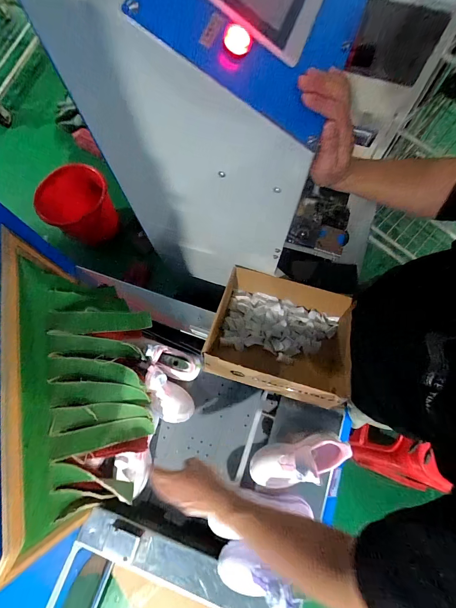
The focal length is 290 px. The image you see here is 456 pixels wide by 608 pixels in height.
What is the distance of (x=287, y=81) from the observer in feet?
1.153

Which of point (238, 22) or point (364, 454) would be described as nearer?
point (238, 22)

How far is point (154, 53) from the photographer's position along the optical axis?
1.003 ft

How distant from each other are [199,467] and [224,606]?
33.7 cm

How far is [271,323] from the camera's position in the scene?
2.478 ft

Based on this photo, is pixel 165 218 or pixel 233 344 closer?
pixel 165 218

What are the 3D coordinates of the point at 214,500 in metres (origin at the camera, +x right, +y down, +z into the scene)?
(-0.023, 0.324, 0.483)

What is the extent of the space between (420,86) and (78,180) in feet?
4.385

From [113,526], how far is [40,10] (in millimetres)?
870

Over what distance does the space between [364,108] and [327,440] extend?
3.529 feet

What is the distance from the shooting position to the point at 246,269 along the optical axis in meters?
0.729

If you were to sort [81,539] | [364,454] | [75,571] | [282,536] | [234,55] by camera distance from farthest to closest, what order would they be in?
[364,454], [75,571], [81,539], [282,536], [234,55]

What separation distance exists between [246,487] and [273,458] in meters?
0.106

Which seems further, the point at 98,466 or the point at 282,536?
the point at 98,466

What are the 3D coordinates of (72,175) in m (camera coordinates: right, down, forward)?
(-0.694, -0.572, 1.307)

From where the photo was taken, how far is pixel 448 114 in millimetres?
1125

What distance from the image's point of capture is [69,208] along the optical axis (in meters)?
1.346

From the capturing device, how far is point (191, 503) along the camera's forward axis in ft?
1.675

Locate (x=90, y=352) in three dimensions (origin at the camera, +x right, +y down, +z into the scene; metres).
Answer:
(-0.300, 0.107, 0.638)

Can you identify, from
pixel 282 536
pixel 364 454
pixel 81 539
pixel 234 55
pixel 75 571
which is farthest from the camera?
pixel 364 454

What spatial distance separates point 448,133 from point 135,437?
1.496 m

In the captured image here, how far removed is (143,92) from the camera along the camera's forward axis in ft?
1.160

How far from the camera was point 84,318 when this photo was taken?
64.8 cm
